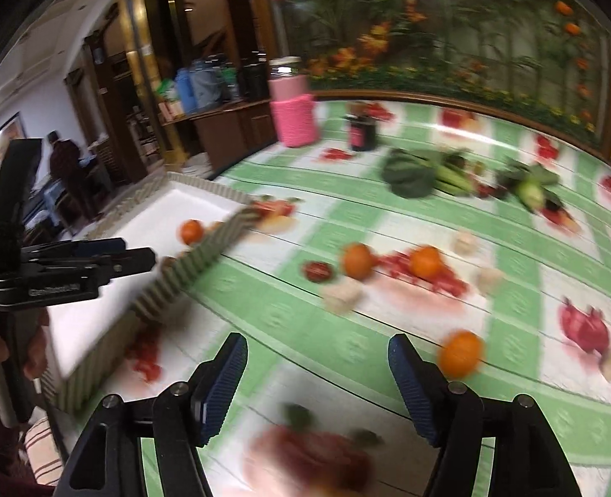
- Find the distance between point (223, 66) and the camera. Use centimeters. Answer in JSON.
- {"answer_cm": 134.2}
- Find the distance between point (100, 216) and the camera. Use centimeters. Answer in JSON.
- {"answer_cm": 257.2}
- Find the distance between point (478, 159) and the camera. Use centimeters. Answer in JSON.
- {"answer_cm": 38.1}
